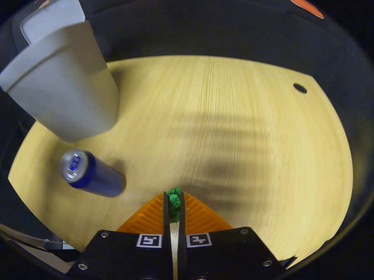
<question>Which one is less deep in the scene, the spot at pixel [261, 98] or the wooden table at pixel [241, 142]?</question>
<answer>the wooden table at pixel [241, 142]</answer>
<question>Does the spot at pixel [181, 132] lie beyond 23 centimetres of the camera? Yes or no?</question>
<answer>yes</answer>
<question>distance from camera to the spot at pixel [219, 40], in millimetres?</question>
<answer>around 403 millimetres</answer>
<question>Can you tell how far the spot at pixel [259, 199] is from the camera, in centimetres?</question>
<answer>around 21.0 centimetres</answer>
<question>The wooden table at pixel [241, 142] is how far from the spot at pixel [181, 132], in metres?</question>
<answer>around 0.120 metres</answer>
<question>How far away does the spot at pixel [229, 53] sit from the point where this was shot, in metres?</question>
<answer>around 0.445 metres</answer>
